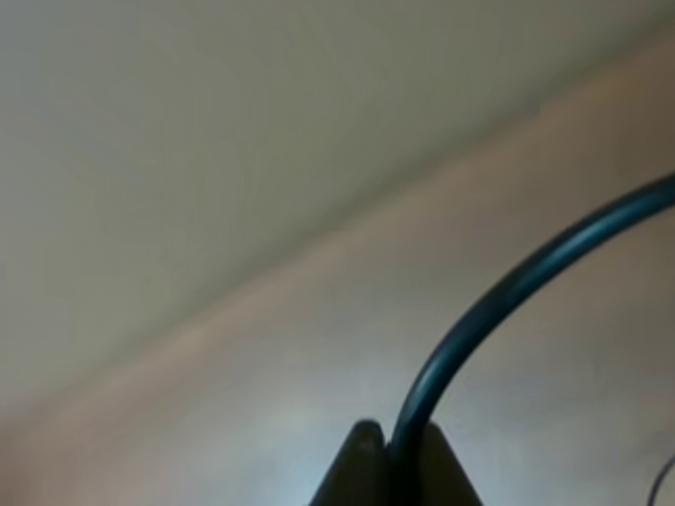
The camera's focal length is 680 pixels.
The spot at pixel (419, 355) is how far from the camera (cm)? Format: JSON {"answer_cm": 54.3}
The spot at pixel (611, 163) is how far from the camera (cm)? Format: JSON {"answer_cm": 47.8}
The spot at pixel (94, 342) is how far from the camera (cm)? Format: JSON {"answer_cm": 80.9}
